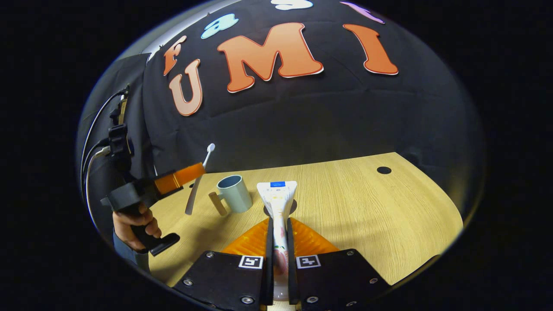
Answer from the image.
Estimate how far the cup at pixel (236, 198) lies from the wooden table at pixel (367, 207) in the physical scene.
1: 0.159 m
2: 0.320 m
2
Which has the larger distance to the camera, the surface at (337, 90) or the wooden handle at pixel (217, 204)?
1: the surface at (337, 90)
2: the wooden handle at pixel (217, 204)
1
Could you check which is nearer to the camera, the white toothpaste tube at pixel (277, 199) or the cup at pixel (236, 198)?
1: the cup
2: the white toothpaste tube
2
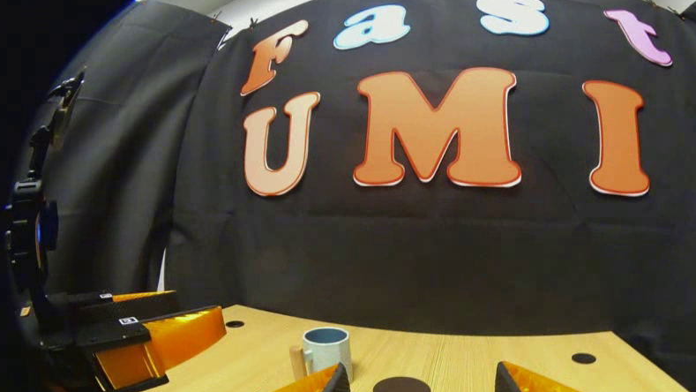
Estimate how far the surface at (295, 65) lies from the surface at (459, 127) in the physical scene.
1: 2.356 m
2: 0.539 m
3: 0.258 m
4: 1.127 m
2
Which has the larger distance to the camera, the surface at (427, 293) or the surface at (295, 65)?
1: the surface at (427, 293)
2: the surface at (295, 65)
2
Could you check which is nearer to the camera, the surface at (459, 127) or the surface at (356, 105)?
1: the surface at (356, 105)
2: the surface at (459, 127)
2
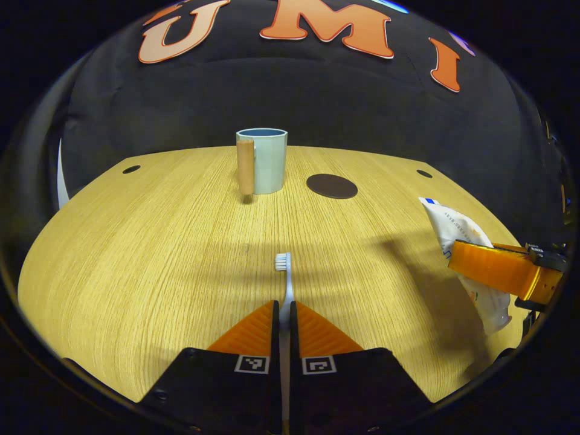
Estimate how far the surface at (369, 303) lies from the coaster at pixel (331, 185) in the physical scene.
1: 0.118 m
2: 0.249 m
2
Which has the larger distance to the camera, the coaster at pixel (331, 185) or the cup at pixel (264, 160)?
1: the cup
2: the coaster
2
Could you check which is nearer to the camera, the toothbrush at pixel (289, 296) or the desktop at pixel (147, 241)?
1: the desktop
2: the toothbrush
2
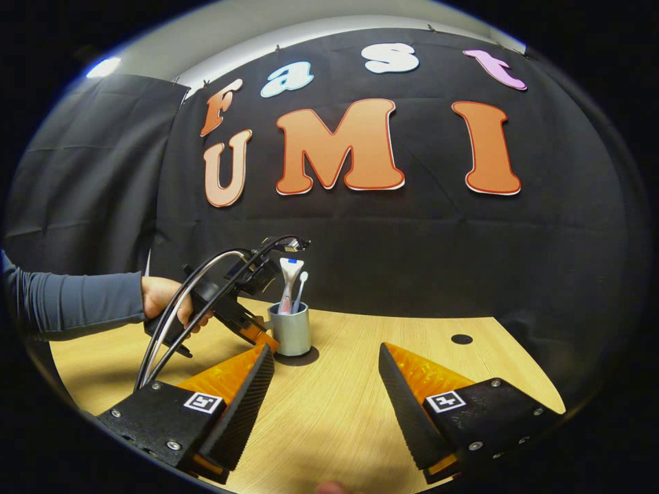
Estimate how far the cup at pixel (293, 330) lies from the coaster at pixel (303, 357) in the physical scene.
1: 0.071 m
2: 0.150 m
1
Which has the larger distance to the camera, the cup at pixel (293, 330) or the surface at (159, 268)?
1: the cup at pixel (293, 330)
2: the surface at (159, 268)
2
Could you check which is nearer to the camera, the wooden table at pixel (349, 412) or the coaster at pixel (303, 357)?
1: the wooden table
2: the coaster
1
